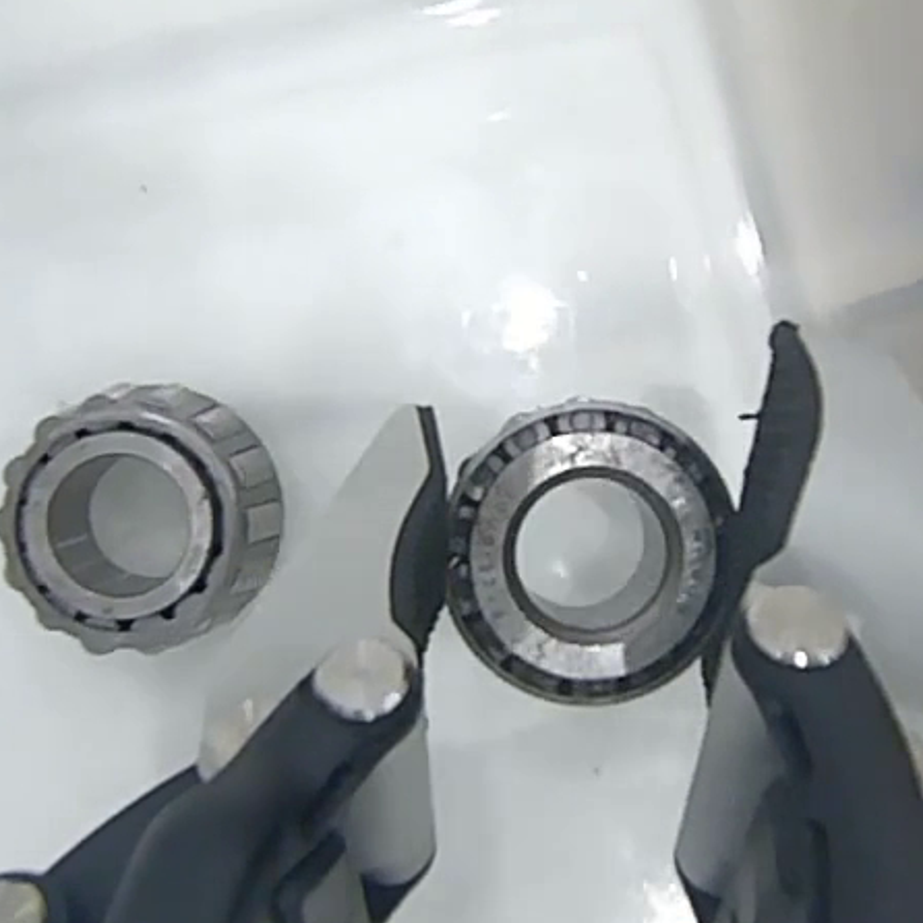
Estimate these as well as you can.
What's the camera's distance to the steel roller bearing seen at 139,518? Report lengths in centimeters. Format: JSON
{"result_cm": 14.3}
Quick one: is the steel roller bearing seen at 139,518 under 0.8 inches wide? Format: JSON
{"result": false}
